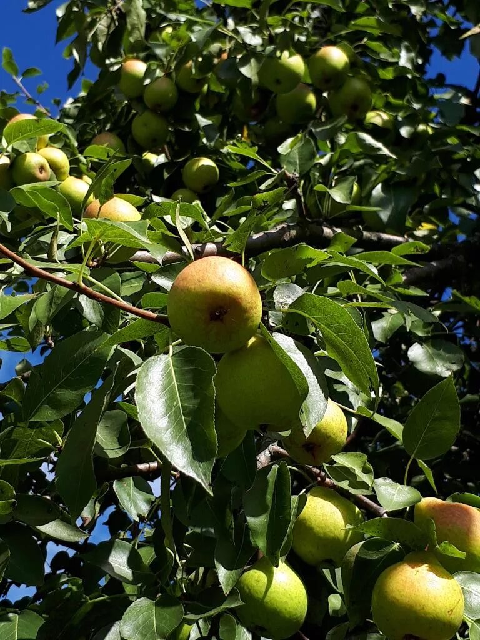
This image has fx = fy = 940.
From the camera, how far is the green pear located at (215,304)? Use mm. Roughly 589 mm.
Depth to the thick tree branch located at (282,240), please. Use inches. About 40.5 in.
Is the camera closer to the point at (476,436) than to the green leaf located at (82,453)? no
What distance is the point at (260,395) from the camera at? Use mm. Looks like 605 mm.
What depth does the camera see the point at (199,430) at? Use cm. 55.4 cm from the camera.
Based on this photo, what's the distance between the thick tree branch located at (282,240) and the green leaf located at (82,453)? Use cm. Looks like 47.8 cm.
